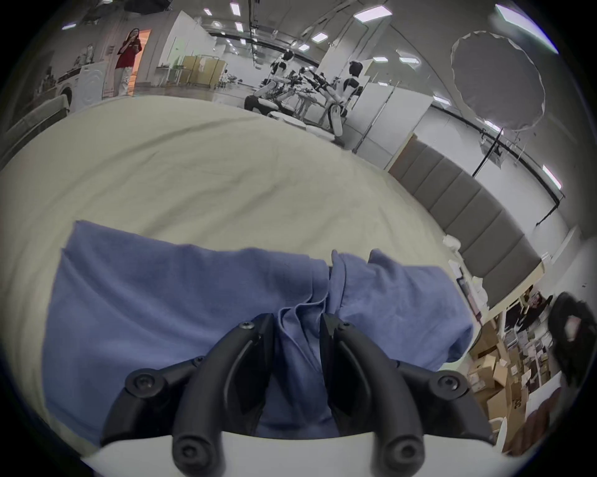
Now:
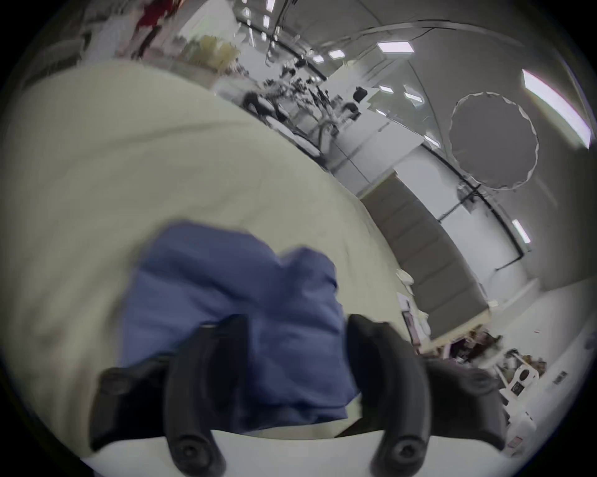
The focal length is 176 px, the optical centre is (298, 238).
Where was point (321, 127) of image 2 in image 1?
[328, 111]
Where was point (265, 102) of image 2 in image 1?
[266, 102]
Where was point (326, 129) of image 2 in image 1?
[333, 111]
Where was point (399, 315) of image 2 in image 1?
[455, 283]
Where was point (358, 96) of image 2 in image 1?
[354, 70]
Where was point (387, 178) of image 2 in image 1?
[408, 143]
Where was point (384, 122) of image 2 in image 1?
[389, 91]
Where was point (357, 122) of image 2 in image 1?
[362, 96]
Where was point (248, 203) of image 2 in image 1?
[265, 183]
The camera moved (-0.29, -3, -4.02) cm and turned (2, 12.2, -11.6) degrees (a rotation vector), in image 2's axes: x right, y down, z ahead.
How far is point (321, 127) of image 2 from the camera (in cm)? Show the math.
In image 1: (328, 111)
Lens distortion: too large to triangulate
Estimated depth ≈ 226.3 cm
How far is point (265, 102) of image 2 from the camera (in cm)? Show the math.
In image 1: (266, 102)
Lens distortion: too large to triangulate
Estimated depth ≈ 276.4 cm
